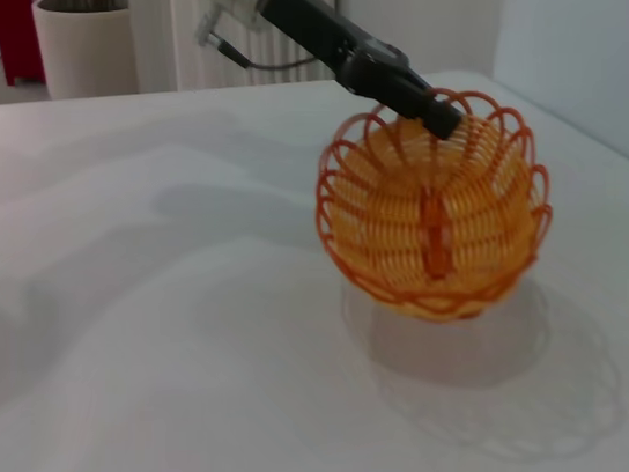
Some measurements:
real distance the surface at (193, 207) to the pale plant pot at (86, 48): 153.2 cm
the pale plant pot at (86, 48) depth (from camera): 190.3 cm
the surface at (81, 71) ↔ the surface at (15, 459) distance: 177.0 cm
